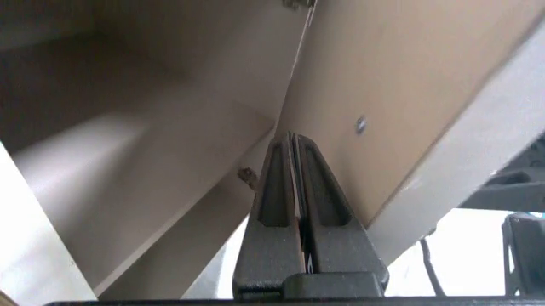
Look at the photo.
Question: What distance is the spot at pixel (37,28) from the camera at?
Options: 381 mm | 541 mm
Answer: 541 mm

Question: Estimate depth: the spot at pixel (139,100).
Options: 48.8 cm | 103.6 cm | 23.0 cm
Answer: 48.8 cm

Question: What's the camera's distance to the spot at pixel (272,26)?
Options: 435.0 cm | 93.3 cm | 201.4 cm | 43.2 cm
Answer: 43.2 cm

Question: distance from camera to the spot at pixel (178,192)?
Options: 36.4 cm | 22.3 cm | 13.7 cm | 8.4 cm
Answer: 36.4 cm

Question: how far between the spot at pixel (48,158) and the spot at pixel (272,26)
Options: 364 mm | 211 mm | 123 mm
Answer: 364 mm

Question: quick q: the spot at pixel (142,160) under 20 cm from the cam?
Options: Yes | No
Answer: No

